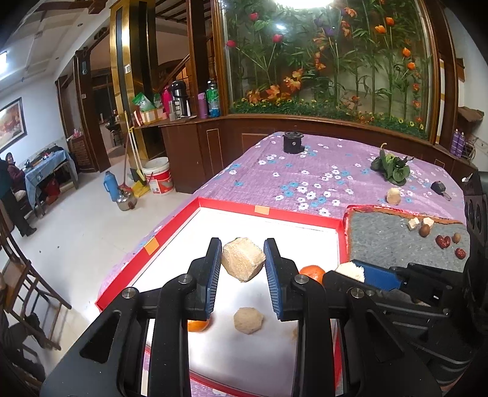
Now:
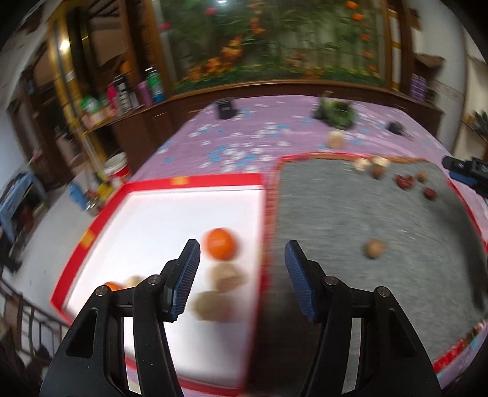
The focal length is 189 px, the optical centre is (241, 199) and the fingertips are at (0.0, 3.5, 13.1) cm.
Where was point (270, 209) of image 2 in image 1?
[345, 253]
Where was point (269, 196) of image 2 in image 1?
[343, 241]
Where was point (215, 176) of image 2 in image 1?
[294, 213]
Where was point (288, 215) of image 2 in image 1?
[357, 260]
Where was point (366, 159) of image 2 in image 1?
[416, 218]
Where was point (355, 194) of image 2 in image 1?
[407, 248]
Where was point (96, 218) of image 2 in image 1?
[163, 227]
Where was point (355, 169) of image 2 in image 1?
[407, 226]
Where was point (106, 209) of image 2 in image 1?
[174, 219]
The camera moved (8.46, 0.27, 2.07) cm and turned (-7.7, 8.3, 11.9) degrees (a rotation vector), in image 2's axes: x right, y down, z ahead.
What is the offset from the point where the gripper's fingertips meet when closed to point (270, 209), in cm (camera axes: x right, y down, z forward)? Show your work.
Match in image 1: (345, 253)
Lens distortion: too large to triangulate
Estimated depth ≈ 23.8 cm
Right of the camera = (x - centre x) · depth / focal length = (270 - 241) · 23.8 / 189 = 3.7 cm
Down from the camera = (y - centre y) · depth / focal length = (209 - 199) · 23.8 / 189 = 1.3 cm
From the fingertips = (right, down, depth) - fingertips = (3.7, 1.3, 23.8) - (0.0, 3.5, 13.1) = (3.7, -2.2, 10.7) cm
If I closed now, would that point be between the fingertips? no
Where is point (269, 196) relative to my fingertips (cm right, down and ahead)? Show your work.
Match in image 1: (343, 241)
Lens distortion: too large to triangulate
Estimated depth ≈ 25.7 cm
Right of the camera = (x - centre x) · depth / focal length = (269 - 241) · 25.7 / 189 = 3.8 cm
Down from the camera = (y - centre y) · depth / focal length = (196 - 199) · 25.7 / 189 = -0.4 cm
From the fingertips = (right, down, depth) - fingertips = (3.8, -0.4, 25.7) - (0.0, 3.5, 13.1) = (3.8, -3.9, 12.6) cm
If I closed now, would that point be between the fingertips? no
